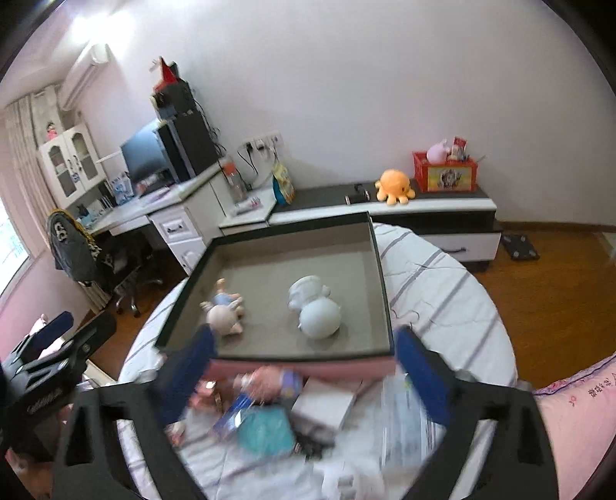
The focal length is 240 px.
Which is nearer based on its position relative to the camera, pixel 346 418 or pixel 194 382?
pixel 194 382

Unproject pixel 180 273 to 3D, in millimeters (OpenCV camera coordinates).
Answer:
(-1045, 83, 1827)

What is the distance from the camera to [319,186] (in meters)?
1.404

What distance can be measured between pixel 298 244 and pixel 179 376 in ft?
1.110

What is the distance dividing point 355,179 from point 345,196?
19.7 cm

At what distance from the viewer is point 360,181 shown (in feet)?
4.346

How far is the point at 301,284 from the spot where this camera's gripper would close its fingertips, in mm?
137

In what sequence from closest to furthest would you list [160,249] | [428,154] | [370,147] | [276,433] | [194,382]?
[194,382] → [276,433] → [428,154] → [370,147] → [160,249]

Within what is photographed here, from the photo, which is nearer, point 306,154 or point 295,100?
point 295,100

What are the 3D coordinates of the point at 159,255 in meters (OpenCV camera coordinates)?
(-1.513, -0.088, 2.172)

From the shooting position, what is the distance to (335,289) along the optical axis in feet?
1.058

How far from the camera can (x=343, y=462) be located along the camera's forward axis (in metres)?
0.156

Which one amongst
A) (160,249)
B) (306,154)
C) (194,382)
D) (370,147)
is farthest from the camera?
(160,249)

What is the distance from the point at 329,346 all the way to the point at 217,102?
4.889ft

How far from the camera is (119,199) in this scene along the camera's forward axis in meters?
1.702

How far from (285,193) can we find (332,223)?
0.996 metres

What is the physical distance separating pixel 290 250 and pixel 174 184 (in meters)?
1.204

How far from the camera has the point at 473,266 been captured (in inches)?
42.63

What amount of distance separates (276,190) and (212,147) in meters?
0.504

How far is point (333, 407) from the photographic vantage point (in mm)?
188

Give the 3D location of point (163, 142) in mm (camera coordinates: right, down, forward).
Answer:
(-754, -654, 993)

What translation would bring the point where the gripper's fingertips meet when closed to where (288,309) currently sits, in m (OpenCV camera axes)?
(-0.021, 0.025, 0.186)

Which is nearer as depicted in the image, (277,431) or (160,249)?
(277,431)

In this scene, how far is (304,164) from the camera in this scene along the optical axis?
133.0 centimetres

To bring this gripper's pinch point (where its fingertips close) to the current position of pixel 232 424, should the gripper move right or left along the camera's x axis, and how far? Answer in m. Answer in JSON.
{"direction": "left", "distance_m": 0.075}

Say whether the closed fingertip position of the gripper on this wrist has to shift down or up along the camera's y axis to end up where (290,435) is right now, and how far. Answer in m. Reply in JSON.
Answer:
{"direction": "down", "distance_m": 0.121}

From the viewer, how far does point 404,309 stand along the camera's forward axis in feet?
0.876
